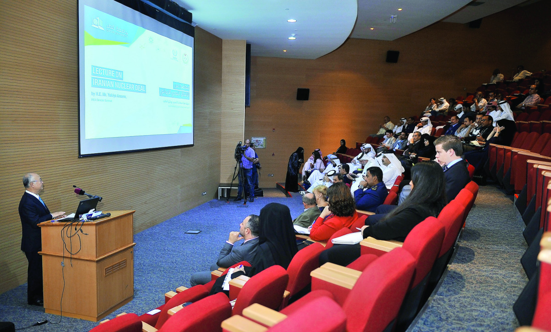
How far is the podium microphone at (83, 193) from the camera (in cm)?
341.7
